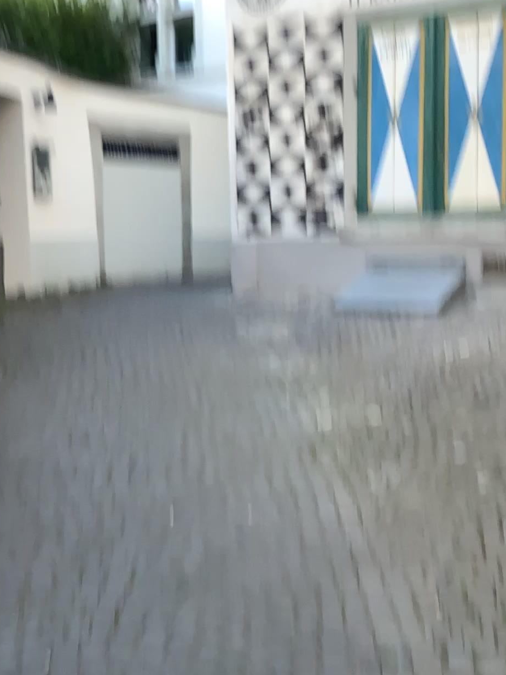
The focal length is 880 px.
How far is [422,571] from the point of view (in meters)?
2.80

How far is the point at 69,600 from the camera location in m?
2.55

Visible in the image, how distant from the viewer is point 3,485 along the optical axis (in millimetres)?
3400

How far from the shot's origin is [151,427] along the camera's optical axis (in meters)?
4.24

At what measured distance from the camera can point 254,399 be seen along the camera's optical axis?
4.85 meters

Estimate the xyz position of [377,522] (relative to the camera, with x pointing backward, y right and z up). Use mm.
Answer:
(-3177, 442, -655)

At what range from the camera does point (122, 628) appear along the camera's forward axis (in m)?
2.41

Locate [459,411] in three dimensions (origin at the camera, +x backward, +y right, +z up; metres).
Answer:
(-4.49, 1.04, -0.37)

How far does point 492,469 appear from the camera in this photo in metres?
3.63

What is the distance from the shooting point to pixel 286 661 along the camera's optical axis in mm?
2301

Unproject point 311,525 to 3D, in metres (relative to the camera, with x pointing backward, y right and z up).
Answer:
(-3.14, 0.21, -0.66)

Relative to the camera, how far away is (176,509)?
323 centimetres
